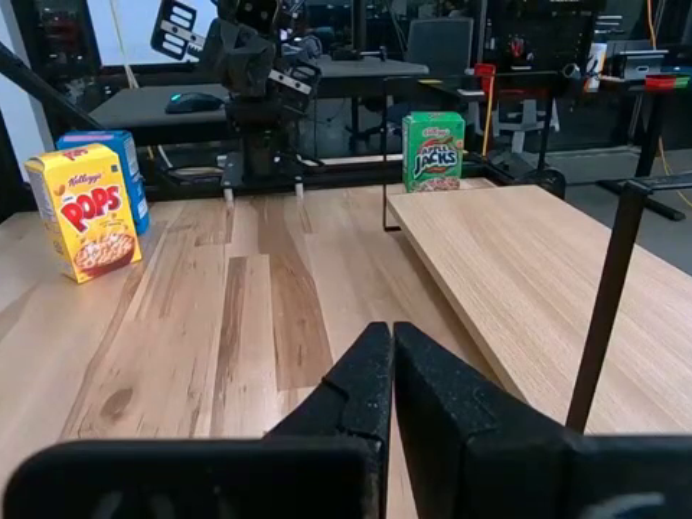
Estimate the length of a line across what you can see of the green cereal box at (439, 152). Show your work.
Real size ≈ 7.8 cm
Opposite edges: (404, 152), (462, 152)
Size in pixels = 462 − 404 = 58 px
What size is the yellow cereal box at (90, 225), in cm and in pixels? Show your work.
Real size ≈ 12.8 cm
Opposite edges: (68, 148), (104, 271)
Size in pixels = √((104 − 68)² + (271 − 148)²) = 128 px
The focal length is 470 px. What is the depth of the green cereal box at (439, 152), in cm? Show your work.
Depth = focal length × real size ÷ size in pixels = 470 × 7.8 ÷ 58 = 63.2 cm
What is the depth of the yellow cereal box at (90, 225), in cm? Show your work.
Depth = focal length × real size ÷ size in pixels = 470 × 12.8 ÷ 128 = 47.0 cm
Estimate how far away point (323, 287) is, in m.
0.465
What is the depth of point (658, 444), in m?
0.035
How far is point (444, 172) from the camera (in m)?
0.635
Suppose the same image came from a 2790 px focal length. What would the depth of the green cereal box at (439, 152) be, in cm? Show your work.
Depth = focal length × real size ÷ size in pixels = 2790 × 7.8 ÷ 58 = 375.2 cm
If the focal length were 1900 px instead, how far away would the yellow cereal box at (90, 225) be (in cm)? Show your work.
Depth = focal length × real size ÷ size in pixels = 1900 × 12.8 ÷ 128 = 190.0 cm
